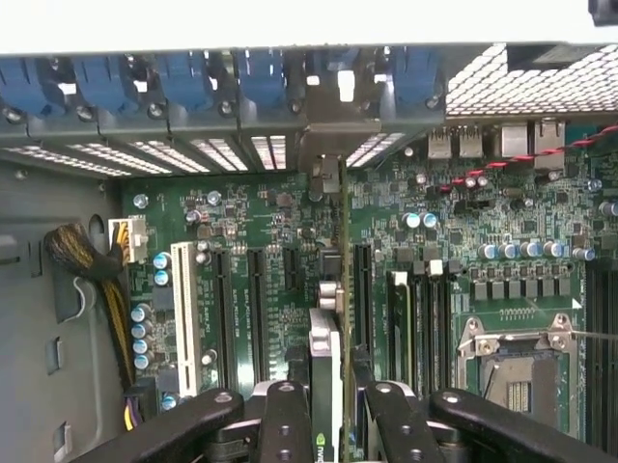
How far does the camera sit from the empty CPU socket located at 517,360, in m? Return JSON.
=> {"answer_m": 0.230}
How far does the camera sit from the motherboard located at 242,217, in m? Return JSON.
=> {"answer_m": 0.220}
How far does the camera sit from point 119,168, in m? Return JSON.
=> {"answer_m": 0.177}
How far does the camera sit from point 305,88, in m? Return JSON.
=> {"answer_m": 0.111}
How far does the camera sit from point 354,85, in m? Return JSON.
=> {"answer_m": 0.111}
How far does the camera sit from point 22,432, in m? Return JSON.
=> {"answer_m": 0.141}
